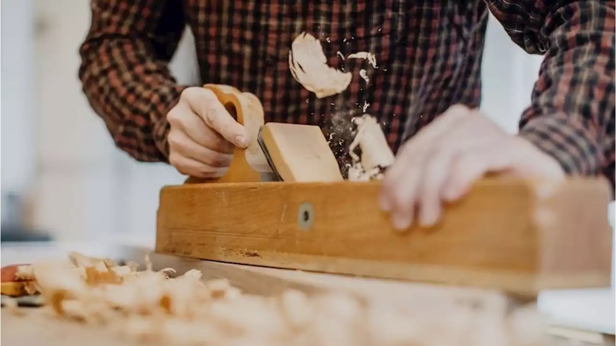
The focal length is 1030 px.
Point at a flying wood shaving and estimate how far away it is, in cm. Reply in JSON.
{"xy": [369, 151], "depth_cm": 110.2}
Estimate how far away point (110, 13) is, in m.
1.519
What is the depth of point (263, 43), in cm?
136.1
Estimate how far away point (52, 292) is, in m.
0.962
